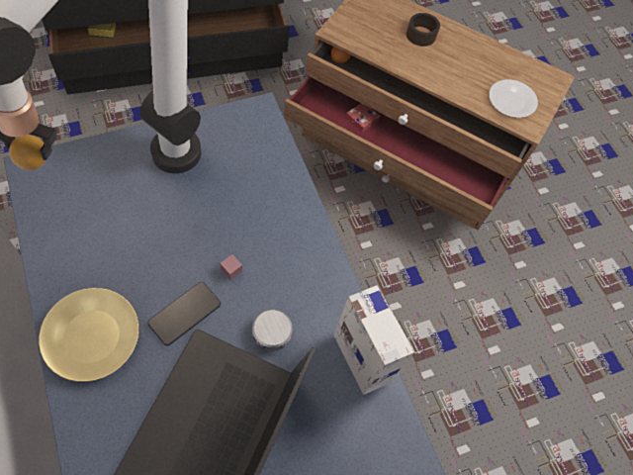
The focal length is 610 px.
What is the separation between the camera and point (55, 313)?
4.147ft

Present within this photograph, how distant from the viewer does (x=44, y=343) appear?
1.229m

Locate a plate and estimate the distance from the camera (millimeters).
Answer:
(88,334), 1265 millimeters

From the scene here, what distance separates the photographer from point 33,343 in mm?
1690

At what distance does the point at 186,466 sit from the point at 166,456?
0.043 meters

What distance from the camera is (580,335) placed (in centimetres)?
210.9

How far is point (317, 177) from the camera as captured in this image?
2301 millimetres

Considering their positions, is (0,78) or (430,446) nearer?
(0,78)

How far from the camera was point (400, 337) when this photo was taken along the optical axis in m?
1.114

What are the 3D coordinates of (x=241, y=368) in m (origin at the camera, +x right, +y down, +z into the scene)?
(-0.155, 0.272, 1.261)

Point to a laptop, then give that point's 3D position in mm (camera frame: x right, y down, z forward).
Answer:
(214,413), at (-205, 352, 1211)

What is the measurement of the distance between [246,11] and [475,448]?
1.820 meters

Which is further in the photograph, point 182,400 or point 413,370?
point 413,370

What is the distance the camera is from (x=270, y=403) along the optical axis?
1234 millimetres

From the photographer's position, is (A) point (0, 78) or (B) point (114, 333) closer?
(A) point (0, 78)

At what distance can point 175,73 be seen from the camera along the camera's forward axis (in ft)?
4.060

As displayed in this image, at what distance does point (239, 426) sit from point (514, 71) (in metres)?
1.384

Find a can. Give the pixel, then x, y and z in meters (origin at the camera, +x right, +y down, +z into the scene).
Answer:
[272,330], at (-0.093, 0.195, 1.283)

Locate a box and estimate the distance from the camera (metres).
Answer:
(372, 339), 1.106 metres

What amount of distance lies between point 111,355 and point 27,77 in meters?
1.622

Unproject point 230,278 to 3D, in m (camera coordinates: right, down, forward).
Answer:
(-0.192, 0.092, 1.358)
